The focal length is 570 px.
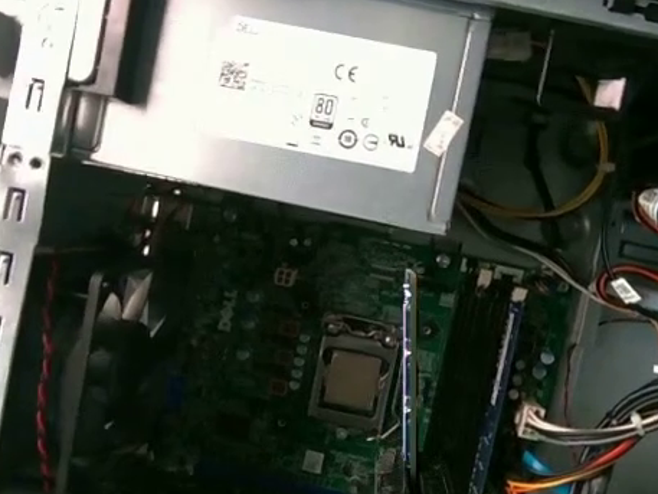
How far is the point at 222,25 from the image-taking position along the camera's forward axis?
20.5 cm

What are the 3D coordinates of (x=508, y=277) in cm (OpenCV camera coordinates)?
(10.2, 1.7, 31.7)

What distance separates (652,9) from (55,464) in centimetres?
26.4

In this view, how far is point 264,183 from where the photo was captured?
8.11 inches

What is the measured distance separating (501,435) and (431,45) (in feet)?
0.74

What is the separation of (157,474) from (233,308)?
0.11 metres

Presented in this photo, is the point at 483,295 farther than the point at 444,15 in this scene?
Yes

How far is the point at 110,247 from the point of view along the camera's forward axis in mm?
264

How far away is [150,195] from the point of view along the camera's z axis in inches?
12.61

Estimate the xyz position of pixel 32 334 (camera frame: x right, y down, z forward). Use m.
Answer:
(-0.105, 0.031, 0.209)

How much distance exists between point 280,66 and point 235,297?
181 millimetres

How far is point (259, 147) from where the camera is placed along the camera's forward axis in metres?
0.20

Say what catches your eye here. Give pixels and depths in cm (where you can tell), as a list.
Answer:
- ram [409, 366]
- processor socket [350, 382]: 34.1 cm

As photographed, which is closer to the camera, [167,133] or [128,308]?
[167,133]

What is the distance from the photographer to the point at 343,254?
1.134 feet

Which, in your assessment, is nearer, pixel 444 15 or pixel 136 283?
pixel 444 15

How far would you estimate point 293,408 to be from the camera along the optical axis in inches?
13.80

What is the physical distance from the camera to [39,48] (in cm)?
20.0
